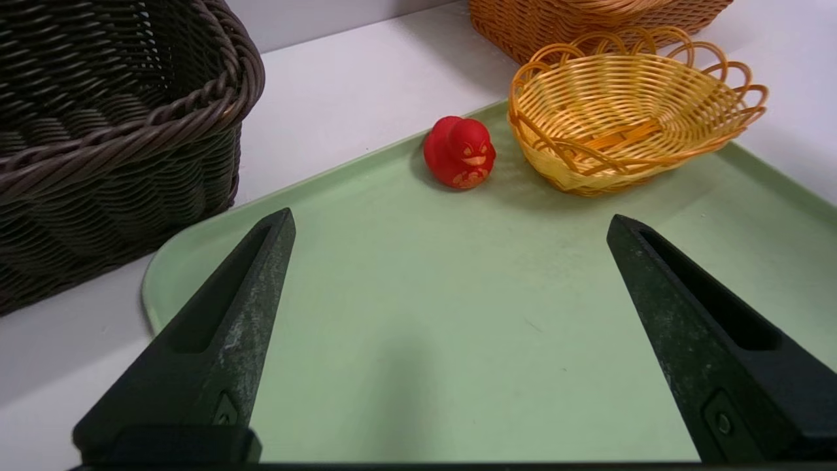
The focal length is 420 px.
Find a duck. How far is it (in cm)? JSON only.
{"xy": [460, 152], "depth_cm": 25.5}
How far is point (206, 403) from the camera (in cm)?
6.7
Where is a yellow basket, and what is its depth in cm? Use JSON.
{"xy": [628, 130], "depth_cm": 30.3}
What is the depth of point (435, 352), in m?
0.213
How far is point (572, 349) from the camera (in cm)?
21.8
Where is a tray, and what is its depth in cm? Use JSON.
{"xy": [425, 340], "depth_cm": 21.6}
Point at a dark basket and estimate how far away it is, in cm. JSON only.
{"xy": [118, 130], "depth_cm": 15.3}
